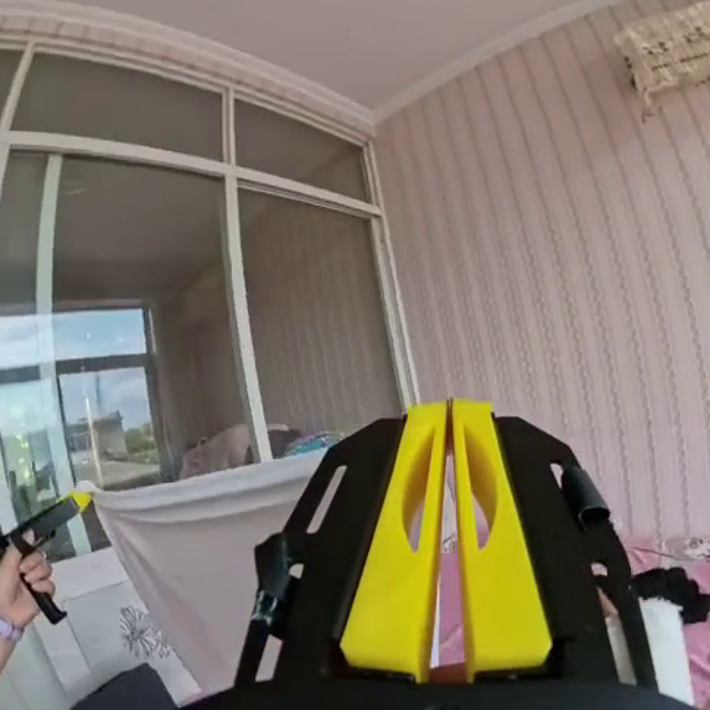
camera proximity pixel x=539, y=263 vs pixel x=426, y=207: Pixel x=539, y=263.
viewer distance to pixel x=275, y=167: 2.06 m.
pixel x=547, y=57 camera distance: 1.66 m.
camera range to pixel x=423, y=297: 2.30 m.
